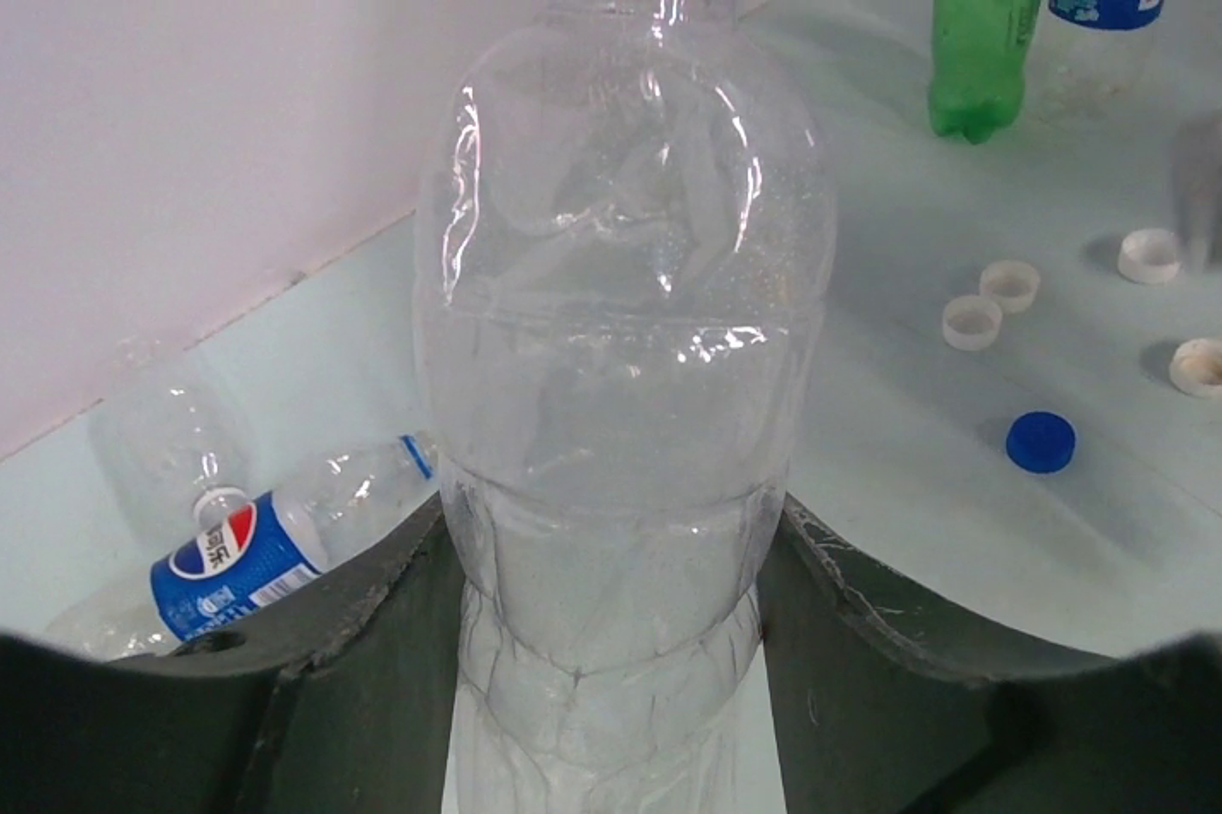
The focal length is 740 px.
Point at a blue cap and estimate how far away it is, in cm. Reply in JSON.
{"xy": [1043, 436], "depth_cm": 36.5}
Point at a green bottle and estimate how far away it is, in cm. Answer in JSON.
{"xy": [972, 86], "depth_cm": 48.2}
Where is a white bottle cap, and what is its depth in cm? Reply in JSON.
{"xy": [972, 312], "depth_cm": 42.2}
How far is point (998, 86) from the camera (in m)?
0.481
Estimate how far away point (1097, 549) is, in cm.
33.5
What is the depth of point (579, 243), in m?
0.092
